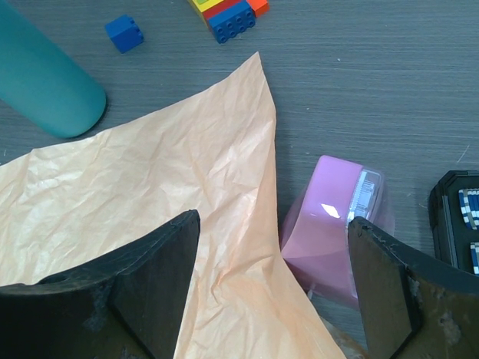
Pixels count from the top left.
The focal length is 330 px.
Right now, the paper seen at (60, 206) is 15.4 in from the gripper tips.
